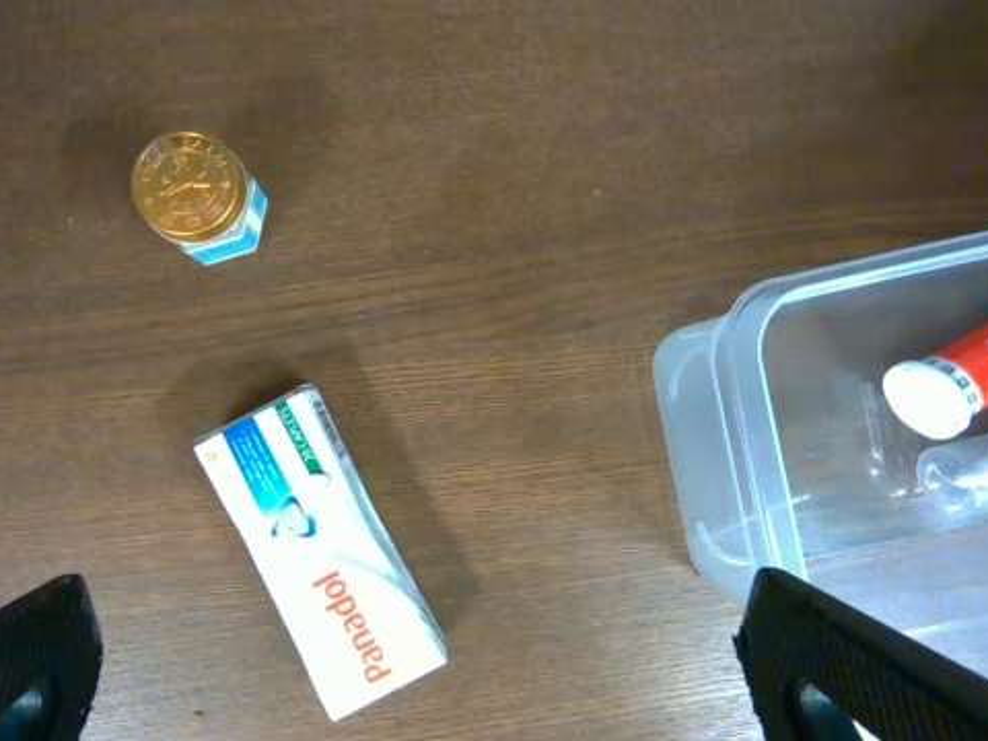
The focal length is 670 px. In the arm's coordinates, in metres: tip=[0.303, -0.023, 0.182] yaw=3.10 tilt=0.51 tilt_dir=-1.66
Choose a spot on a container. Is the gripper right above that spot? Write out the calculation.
Container: pixel (980, 606)
Spot straight below the gripper: (412, 473)
Error right in the image ≈ 0.253 m
Error up in the image ≈ -0.060 m
Image right, in the arm's axes = (cos(yaw), sin(yaw)) = (cos(3.10), sin(3.10)) = (-0.999, 0.042)
Image up, in the arm's axes = (-sin(yaw), cos(yaw)) = (-0.042, -0.999)
Move = error right × image right + error up × image up = 0.253 × (-0.999, 0.042) + (-0.060) × (-0.042, -0.999) = (-0.250, 0.071) m
Goal = tip + move = (0.303, -0.023) + (-0.250, 0.071) = (0.053, 0.048) m
Distance to move = √((-0.250)² + 0.071²) = 0.260 m
Lined up (within 0.02 m)? 0.260 ≥ 0.02, so no
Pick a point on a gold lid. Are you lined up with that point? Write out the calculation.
Gold lid: pixel (188, 175)
Spot straight below the gripper: (412, 473)
Error right in the image ≈ -0.082 m
Error up in the image ≈ 0.110 m
Image right, in the arm's axes = (cos(yaw), sin(yaw)) = (cos(3.10), sin(3.10)) = (-0.999, 0.042)
Image up, in the arm's axes = (-sin(yaw), cos(yaw)) = (-0.042, -0.999)
Move = error right × image right + error up × image up = -0.082 × (-0.999, 0.042) + 0.110 × (-0.042, -0.999) = (0.077, -0.113) m
Goal = tip + move = (0.303, -0.023) + (0.077, -0.113) = (0.380, -0.136) m
Distance to move = √(0.077² + (-0.113)²) = 0.137 m
Lined up (within 0.02 m)? 0.137 ≥ 0.02, so no
